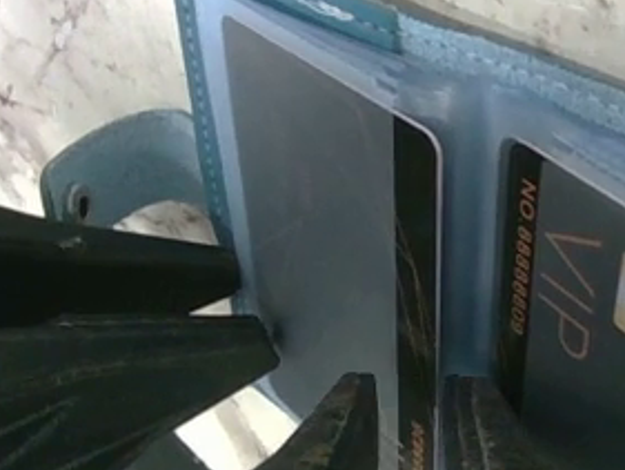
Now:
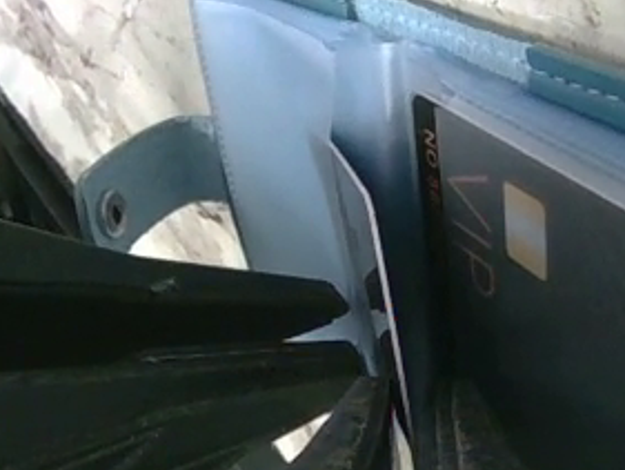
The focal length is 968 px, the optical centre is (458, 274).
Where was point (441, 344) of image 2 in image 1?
moved
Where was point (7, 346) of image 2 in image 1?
moved
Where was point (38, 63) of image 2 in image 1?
out of view
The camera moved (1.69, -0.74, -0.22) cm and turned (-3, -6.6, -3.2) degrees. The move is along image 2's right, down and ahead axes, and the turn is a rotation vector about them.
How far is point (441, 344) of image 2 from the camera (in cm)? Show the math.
In image 1: it moved, so can't triangulate
Depth ~ 14.9 cm
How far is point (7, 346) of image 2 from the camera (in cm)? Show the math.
In image 1: it moved, so can't triangulate
Depth ~ 15.6 cm
